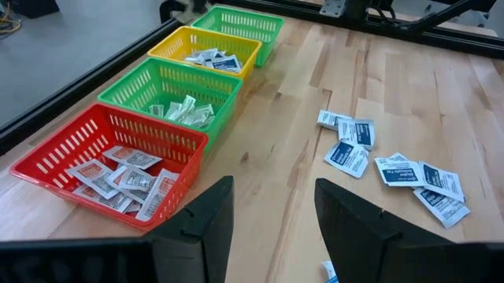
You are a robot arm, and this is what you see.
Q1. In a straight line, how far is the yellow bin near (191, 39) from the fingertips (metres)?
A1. 0.421

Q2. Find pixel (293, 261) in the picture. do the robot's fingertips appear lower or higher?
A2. higher

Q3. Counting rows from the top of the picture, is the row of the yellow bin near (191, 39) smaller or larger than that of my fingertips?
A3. smaller

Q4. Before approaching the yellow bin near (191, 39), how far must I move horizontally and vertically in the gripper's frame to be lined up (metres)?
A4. left: 0.124; up: 0.076

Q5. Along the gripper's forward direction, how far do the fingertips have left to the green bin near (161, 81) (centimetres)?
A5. 30.4

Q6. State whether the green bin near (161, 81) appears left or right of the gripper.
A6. left

